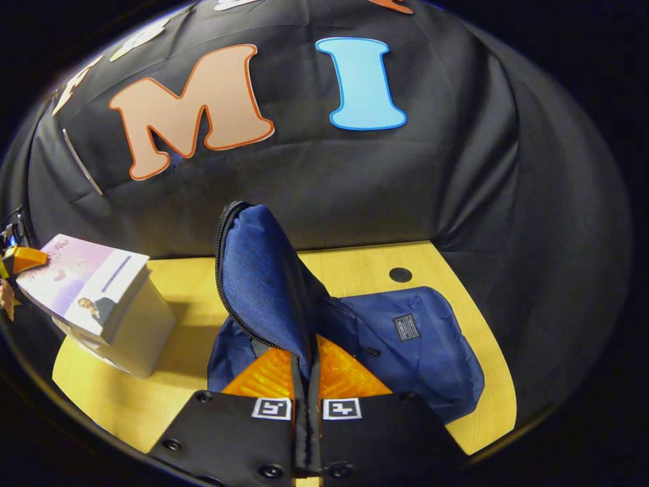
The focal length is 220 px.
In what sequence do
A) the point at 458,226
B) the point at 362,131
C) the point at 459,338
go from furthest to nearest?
1. the point at 458,226
2. the point at 362,131
3. the point at 459,338

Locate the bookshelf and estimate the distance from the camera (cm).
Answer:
(138, 331), 26.1 cm

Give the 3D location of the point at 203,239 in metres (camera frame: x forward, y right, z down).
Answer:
(0.556, -0.352, -0.015)

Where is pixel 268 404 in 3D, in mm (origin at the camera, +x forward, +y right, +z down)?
(57, -20, 69)

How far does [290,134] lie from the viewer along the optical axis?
1.249 ft

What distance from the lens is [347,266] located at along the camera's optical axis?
537mm

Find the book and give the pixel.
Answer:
(80, 284)

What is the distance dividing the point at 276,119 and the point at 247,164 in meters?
0.130

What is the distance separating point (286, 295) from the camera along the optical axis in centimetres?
11.2

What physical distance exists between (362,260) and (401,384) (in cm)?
37.8

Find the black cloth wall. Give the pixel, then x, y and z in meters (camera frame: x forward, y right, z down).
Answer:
[351,176], at (0.454, 0.061, -0.169)

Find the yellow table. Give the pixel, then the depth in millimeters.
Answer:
(351, 267), 533 millimeters

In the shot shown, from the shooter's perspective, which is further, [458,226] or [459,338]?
[458,226]

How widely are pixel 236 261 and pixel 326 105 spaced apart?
39.6 centimetres

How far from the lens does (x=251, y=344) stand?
0.276m

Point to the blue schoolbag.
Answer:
[411, 345]

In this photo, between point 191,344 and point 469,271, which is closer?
point 191,344

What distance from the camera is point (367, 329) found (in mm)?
314

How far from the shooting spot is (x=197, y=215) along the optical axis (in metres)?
0.497

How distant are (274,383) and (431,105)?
0.551 m

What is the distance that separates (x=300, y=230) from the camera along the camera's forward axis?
552 millimetres

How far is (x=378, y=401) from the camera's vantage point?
6.0 centimetres
